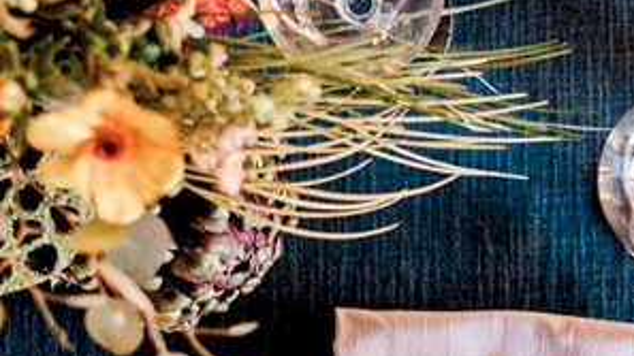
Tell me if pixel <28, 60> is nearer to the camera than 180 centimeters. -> yes
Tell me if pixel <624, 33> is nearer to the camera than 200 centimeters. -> yes
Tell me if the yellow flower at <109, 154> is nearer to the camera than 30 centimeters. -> no
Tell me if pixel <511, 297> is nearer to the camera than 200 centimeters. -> yes
